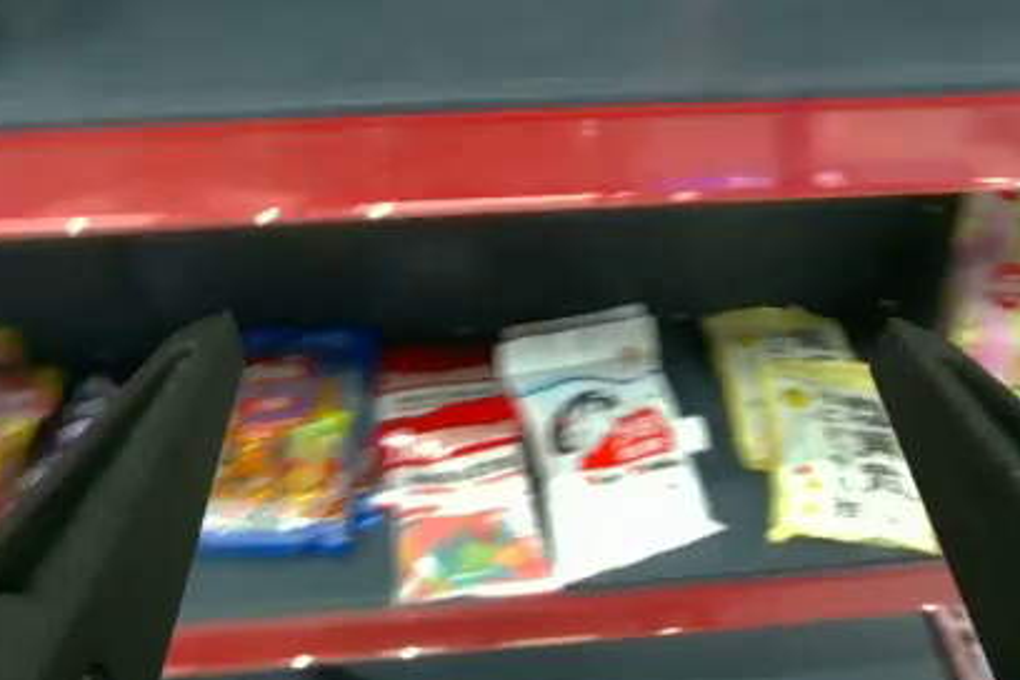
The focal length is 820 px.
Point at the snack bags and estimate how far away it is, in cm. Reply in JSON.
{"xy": [576, 458], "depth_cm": 66.3}
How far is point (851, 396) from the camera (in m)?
0.728
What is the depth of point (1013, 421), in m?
0.100
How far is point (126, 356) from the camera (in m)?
0.789
